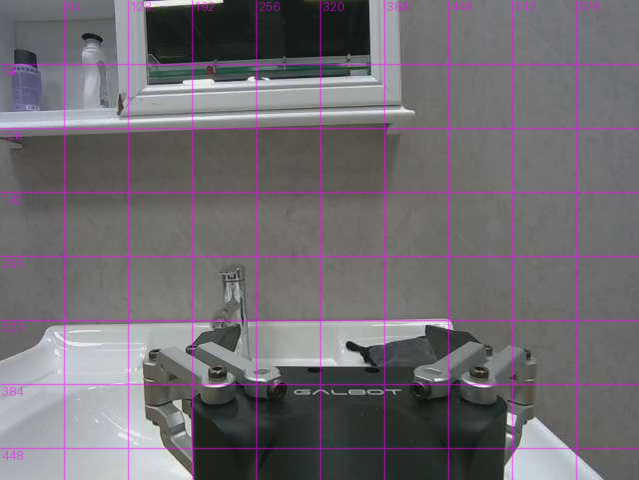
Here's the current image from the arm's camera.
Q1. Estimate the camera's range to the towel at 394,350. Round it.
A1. 68 centimetres

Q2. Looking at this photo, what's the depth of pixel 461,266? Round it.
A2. 77 centimetres

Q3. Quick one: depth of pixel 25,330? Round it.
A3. 81 centimetres

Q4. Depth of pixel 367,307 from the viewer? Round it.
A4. 78 centimetres

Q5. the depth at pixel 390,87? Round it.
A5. 65 centimetres

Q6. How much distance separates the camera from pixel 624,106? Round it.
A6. 75 centimetres

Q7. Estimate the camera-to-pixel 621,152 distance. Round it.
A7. 75 centimetres

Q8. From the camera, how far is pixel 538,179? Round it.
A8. 76 centimetres

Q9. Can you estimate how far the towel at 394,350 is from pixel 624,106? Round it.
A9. 65 centimetres

